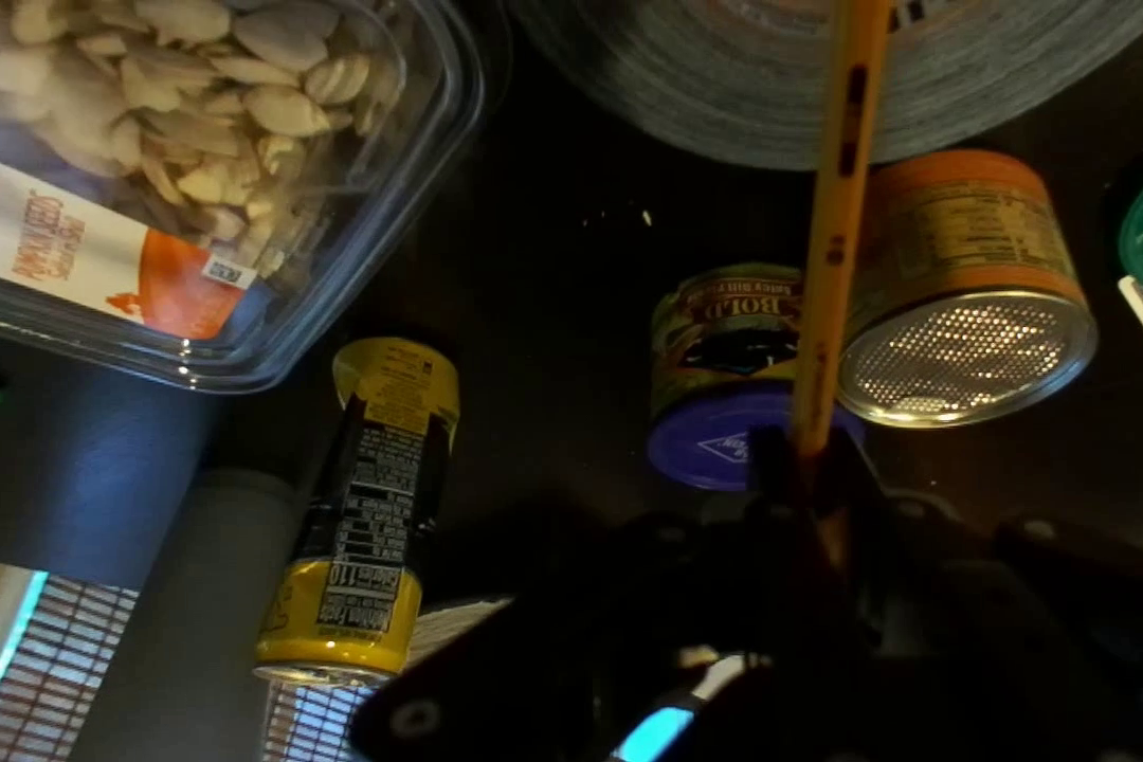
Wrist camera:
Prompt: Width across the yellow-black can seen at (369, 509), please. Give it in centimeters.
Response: 4.6 centimeters or so.

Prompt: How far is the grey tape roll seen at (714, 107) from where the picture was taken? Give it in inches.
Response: Close to 7.4 inches.

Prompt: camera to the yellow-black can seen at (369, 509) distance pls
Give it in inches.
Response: Maybe 12.1 inches.

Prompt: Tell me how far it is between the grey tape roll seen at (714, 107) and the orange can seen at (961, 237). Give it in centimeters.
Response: 9.5 centimeters or so.

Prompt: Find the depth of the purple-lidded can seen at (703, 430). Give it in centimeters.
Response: Around 29.7 centimeters.

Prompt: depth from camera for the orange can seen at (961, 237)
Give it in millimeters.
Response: About 237 millimeters.

